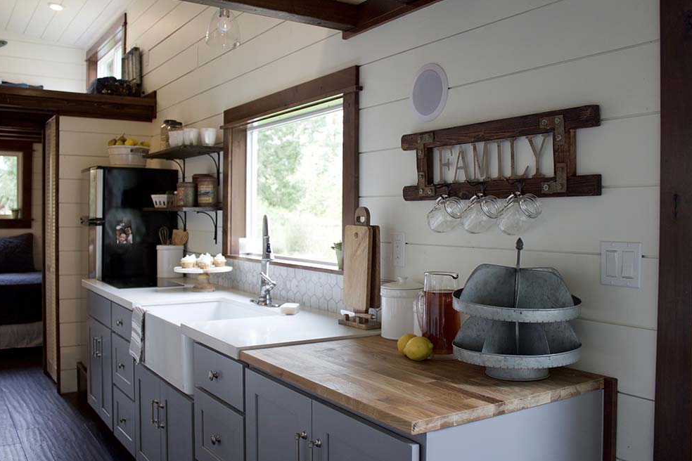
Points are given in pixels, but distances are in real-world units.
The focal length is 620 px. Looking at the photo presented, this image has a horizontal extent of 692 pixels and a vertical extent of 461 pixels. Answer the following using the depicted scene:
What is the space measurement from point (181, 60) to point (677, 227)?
3508 millimetres

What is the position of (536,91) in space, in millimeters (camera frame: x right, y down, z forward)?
(549, -399, 1788)

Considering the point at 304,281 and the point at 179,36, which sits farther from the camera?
the point at 179,36

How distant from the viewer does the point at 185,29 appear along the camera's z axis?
408cm

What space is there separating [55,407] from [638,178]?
4.05 metres

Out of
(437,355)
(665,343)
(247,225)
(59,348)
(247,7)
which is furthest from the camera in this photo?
(59,348)

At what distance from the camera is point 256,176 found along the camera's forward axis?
354 centimetres

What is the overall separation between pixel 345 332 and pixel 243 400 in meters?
0.45

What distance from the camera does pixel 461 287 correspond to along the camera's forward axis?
2009mm

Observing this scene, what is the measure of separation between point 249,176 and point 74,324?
208 cm

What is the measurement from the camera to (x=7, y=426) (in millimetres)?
3813

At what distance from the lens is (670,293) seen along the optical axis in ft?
4.80

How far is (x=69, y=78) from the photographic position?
6432mm

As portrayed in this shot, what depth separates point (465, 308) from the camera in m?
1.62

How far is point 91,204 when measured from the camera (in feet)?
13.9

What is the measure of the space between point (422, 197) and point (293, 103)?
1.02 metres

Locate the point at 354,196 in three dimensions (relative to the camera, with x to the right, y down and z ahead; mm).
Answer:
(36, -138, 2525)

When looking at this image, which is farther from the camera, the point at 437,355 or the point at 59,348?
the point at 59,348

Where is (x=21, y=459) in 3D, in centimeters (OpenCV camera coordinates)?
(-172, 122, 331)

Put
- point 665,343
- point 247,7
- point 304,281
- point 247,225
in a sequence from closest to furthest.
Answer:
point 665,343
point 247,7
point 304,281
point 247,225

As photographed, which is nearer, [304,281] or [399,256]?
[399,256]

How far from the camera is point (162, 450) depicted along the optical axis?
9.02ft

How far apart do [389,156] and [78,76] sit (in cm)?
524
